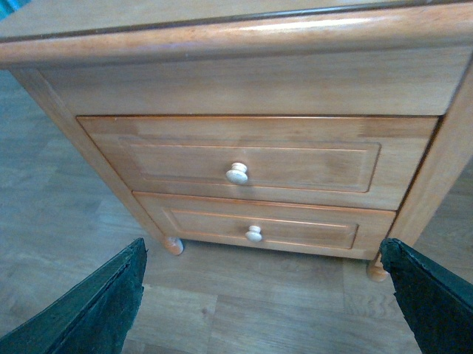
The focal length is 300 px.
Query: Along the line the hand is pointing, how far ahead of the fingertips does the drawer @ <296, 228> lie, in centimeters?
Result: About 26.4 centimeters along the axis.
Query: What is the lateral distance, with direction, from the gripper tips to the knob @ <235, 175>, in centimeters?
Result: My estimate is 1.0 centimeters left.
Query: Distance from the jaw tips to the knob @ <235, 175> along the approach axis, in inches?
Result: 8.4 inches along the approach axis.
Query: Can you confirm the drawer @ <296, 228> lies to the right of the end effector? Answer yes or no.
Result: Yes.
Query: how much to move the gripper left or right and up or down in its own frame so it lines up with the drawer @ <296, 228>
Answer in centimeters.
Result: The gripper should go 7.9 centimeters right and 20.8 centimeters down.
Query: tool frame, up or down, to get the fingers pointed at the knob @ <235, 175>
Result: In the tool frame, pointing straight at the knob @ <235, 175> requires the gripper to move down.
